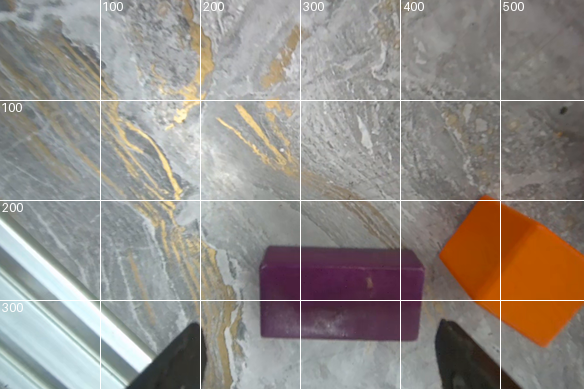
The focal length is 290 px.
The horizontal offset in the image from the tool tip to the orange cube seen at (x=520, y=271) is 2 in to the right.
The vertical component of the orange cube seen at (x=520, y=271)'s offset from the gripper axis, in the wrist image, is 1 in up.
